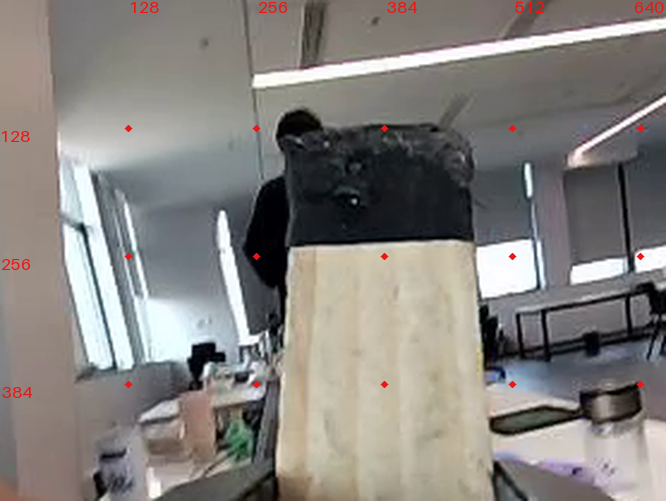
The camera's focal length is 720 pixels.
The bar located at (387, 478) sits 88 mm from the camera.
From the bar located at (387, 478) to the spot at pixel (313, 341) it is 25 mm.
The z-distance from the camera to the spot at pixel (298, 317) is 108 mm.
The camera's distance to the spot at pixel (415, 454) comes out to 90 mm.
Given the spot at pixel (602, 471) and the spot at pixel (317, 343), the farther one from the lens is the spot at pixel (602, 471).
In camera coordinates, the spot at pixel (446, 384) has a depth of 98 mm.
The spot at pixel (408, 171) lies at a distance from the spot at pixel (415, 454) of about 51 mm.
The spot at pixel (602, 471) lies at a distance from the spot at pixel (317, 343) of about 713 mm.
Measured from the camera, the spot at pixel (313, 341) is 105 mm away.
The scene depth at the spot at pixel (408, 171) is 125 mm.
